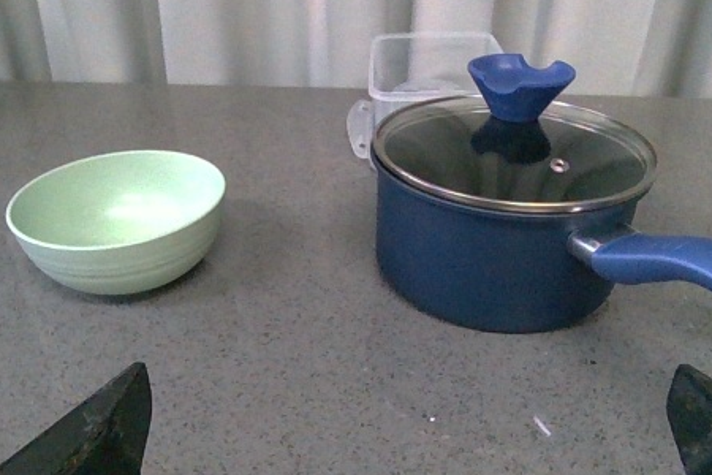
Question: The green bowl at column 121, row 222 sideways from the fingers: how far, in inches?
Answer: Left by 6.8in

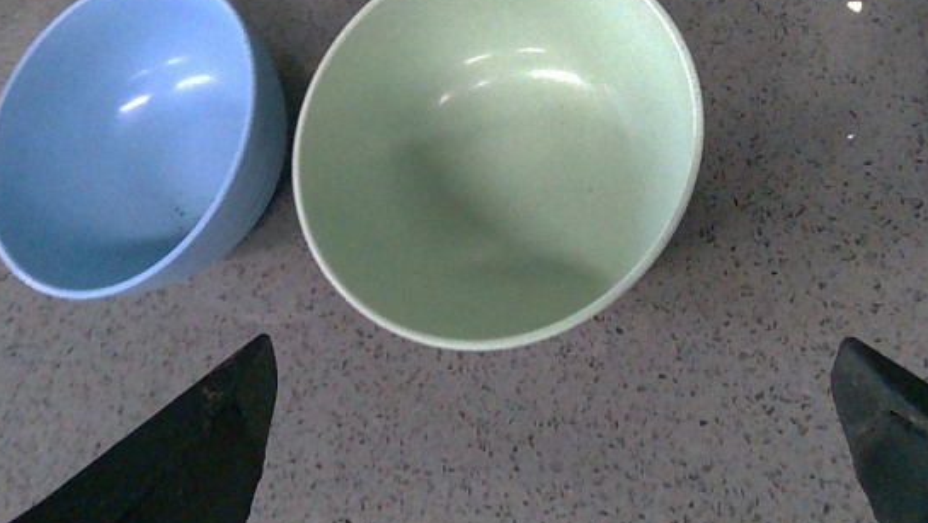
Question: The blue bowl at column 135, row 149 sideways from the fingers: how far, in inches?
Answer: Left by 6.7in

